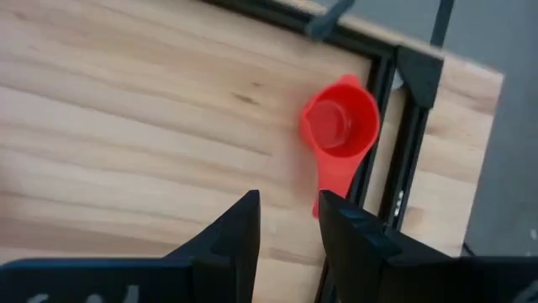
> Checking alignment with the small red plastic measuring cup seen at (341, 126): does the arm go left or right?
I'd say right.
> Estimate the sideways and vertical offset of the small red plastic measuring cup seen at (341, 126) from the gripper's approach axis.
You'd move 7.4 centimeters right and 2.5 centimeters down.
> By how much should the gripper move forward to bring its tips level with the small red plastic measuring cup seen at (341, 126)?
About 20.5 centimeters along the axis.
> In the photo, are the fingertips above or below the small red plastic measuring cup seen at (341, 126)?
The fingertips appear below the small red plastic measuring cup seen at (341, 126) in the photo.
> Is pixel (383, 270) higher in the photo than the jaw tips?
No.
